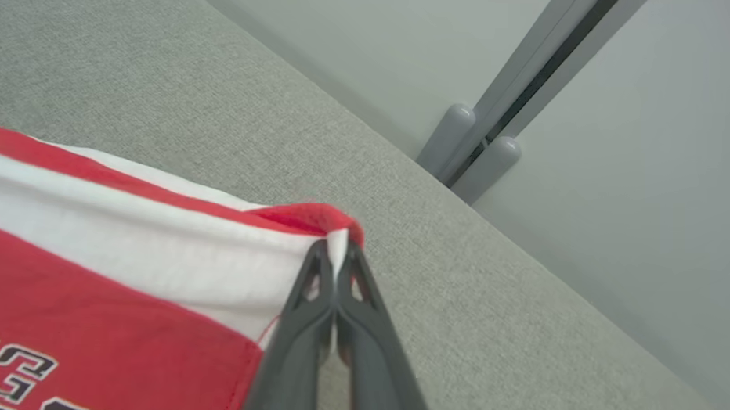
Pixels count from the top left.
> Give the 3D distance separating the spot at (374, 165) and the spot at (724, 227).
397 mm
> What is the distance between the spot at (430, 260) and the spot at (715, 147), measured point to point?
339 mm
> Depth of the spot at (724, 227) from the viewer?
411 mm
> For this photo, is the spot at (443, 402) or the spot at (374, 165) closer to the camera?
the spot at (443, 402)
> What's the camera depth reading for the spot at (715, 147)?
379 mm
> Could you work out the distance between the spot at (163, 236) and the spot at (443, 402)?
152 mm
> What's the depth of the spot at (163, 236) in this frame?
160 mm
